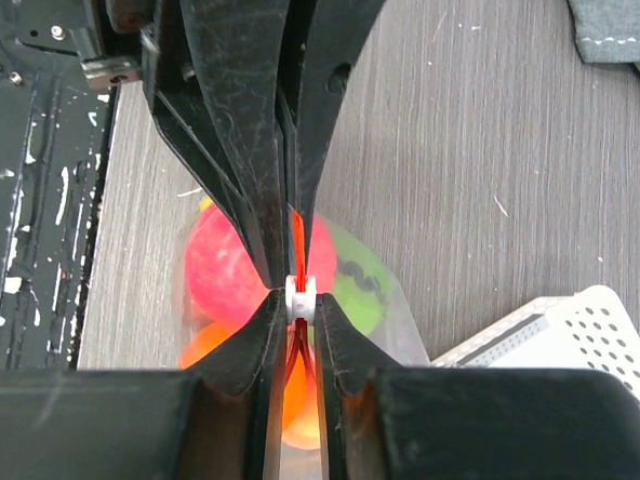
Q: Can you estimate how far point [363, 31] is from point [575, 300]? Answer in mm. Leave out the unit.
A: 319
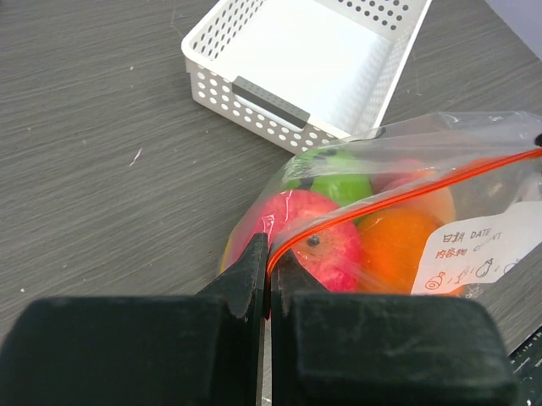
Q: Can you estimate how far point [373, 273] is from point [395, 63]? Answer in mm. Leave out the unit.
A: 318
